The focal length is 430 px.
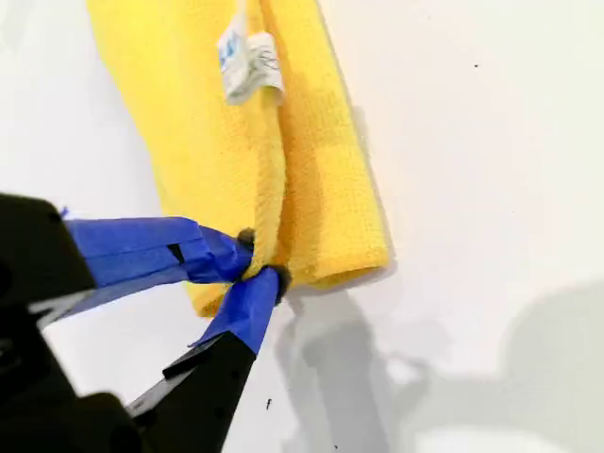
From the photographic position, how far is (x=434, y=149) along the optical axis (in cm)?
14.0

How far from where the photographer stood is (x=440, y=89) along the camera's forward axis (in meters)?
0.14

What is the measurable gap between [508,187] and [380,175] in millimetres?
40

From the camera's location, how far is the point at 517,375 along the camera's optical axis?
130 mm

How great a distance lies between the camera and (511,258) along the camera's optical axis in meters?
0.13

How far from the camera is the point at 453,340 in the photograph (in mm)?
136

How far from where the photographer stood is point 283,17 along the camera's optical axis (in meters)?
0.15

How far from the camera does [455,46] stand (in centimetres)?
13.9

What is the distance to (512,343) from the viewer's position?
0.13 m

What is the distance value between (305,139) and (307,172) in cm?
1.2

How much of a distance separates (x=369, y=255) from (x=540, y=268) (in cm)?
5.0

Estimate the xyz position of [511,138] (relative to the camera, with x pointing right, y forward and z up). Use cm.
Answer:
(6.3, 13.1, 2.7)

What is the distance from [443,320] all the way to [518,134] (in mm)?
62

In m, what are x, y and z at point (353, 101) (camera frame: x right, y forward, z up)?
(0.017, 0.151, 0.044)
